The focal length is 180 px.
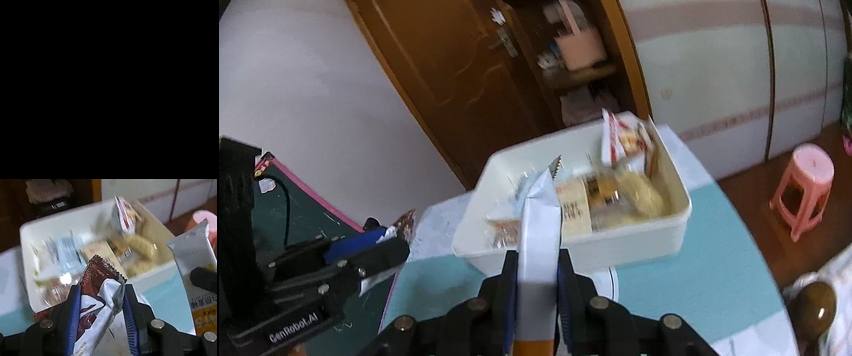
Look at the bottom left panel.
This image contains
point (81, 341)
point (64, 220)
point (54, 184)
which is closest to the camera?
point (81, 341)

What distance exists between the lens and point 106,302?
0.113 meters

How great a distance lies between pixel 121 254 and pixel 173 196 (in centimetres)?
124.8

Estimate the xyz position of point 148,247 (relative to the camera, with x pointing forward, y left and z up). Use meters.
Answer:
(0.388, -0.090, 0.043)

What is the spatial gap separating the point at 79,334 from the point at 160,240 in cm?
35.4

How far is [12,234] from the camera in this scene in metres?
1.444

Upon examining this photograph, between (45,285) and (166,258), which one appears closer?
(45,285)

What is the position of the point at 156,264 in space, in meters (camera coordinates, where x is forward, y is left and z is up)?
(0.380, -0.105, 0.004)

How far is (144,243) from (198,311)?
9.87 inches

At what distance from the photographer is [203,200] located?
68.07 inches

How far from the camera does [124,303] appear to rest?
0.370 ft

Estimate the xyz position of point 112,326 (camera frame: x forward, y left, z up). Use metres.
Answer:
(0.333, -0.009, -0.114)

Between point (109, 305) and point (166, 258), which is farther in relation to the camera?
point (166, 258)

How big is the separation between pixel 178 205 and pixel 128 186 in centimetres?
72.9

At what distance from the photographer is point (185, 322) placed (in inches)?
13.00

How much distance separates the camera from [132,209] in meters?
0.413

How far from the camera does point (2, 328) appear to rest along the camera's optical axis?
31.5cm

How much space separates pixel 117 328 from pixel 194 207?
72.33 inches

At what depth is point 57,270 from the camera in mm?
349

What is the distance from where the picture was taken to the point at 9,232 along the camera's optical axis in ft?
4.619

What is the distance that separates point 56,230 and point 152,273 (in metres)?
0.270

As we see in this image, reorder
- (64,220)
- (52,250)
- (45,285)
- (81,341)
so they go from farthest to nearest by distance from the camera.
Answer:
(64,220) → (52,250) → (45,285) → (81,341)

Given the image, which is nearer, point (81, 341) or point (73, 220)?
point (81, 341)
